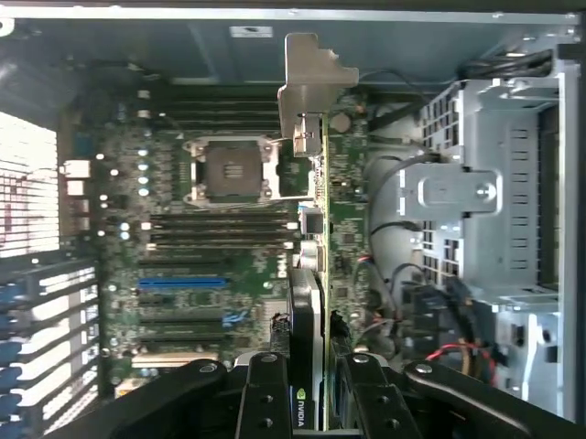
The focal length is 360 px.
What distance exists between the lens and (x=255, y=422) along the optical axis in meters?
0.073

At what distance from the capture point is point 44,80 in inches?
11.22

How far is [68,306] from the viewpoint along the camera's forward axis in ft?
1.063

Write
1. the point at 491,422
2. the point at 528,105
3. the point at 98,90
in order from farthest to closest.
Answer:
the point at 98,90 > the point at 528,105 > the point at 491,422

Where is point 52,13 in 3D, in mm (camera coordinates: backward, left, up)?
(-229, 154, 135)

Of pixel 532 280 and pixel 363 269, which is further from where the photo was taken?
pixel 363 269

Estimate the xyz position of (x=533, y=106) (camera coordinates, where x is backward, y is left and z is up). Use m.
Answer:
(-0.297, -0.201, 0.098)

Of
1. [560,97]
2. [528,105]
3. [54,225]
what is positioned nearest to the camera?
[560,97]

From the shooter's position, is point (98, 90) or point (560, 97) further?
point (98, 90)

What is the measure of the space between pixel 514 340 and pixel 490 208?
0.380 ft

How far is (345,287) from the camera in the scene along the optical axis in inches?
15.33

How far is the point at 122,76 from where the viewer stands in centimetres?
34.8

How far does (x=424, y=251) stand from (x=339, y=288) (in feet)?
0.337

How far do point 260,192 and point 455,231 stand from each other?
19.4 cm

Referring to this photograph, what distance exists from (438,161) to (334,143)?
0.108 metres

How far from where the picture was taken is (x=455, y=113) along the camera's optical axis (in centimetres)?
31.9

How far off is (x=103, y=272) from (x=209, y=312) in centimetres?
12.1

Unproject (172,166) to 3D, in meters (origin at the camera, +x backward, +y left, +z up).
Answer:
(-0.378, 0.126, 0.060)

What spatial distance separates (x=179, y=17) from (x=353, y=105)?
0.672 feet

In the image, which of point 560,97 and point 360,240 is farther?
point 360,240

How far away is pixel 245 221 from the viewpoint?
0.381 meters

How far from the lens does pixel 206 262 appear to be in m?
0.382

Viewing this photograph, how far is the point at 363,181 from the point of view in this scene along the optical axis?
1.272 feet
